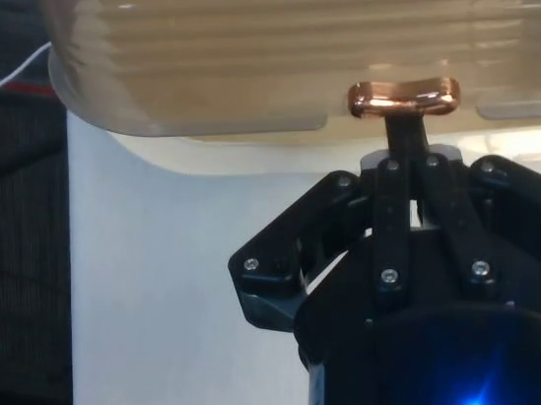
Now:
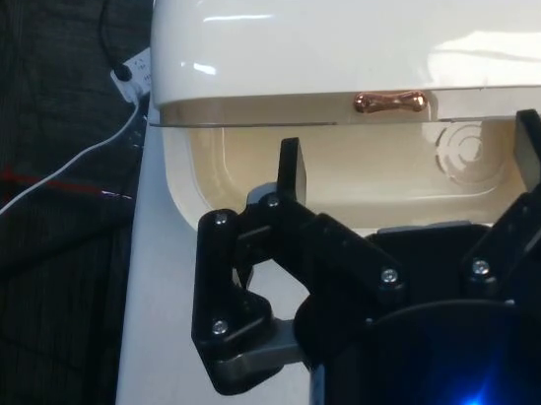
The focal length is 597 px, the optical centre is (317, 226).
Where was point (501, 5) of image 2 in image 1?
out of view
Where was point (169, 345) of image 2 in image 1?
[128, 286]
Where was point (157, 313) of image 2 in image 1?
[108, 249]
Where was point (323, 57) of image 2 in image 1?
out of view
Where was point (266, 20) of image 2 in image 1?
out of view
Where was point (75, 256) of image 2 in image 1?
[50, 169]
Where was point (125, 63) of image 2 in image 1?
out of view
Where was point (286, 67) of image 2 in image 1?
out of view
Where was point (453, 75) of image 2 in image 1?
out of view
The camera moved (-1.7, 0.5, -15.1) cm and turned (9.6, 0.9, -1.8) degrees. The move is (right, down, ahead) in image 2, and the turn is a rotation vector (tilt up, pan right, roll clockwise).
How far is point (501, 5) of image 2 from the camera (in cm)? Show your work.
Same point in image 1: out of view, so can't triangulate
Depth: about 36.9 cm
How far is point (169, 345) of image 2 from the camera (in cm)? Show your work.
Same point in image 1: (128, 286)
Lens distortion: small
Corrected for the turn = (128, 286) rotated by (-9.6, -0.9, 1.8) degrees = (108, 384)
Disparity in x = 108 - 169 = -61 px
Pixels from centre = 108 - 317 = -209 px
Depth = (focal length * move right - pixels from centre * move ahead) / disparity = (597 * (-1.7) - (-209) * (-15.1)) / (-61) = (-1014.9 - 3155.9) / (-61) = -4170.8 / (-61) = 68.4 cm
